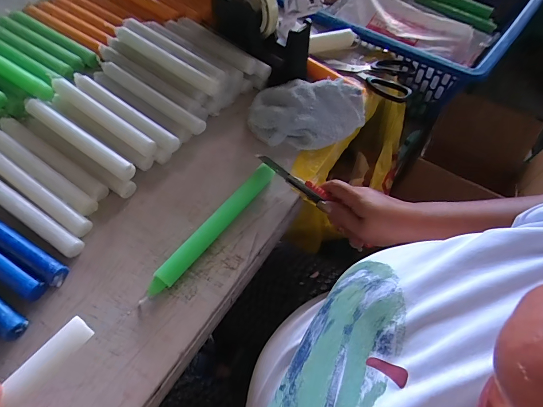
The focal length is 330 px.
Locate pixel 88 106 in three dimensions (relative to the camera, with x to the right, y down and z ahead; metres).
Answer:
(-0.252, -0.134, 0.460)

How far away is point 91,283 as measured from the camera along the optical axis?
1.191 feet

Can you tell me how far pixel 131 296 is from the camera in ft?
1.179

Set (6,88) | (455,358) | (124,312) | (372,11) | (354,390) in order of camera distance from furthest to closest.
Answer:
(372,11), (6,88), (124,312), (354,390), (455,358)

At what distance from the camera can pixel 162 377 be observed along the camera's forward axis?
0.329 m

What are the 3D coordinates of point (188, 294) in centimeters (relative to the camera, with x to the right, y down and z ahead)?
(-9.1, 10.0, 36.7)

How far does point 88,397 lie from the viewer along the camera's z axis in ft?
1.030

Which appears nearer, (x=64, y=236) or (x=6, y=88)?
(x=64, y=236)

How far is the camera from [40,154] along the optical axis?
43.2 cm

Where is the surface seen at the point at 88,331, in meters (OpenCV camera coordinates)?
(-0.155, 0.109, 0.282)

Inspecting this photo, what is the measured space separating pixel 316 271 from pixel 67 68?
1.633ft

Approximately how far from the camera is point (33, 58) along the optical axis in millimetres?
524

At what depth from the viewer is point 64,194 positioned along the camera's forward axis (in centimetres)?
40.1

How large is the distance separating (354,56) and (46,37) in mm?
520

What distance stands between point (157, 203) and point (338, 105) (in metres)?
0.292

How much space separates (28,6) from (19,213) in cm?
44.7

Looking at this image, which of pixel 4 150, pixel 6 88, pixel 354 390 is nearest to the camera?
pixel 354 390

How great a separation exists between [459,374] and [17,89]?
611 mm

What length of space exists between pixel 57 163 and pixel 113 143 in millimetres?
71

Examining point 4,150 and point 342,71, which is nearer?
point 4,150

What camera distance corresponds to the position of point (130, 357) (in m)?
0.332

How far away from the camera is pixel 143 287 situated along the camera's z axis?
365 mm

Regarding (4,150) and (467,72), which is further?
(467,72)
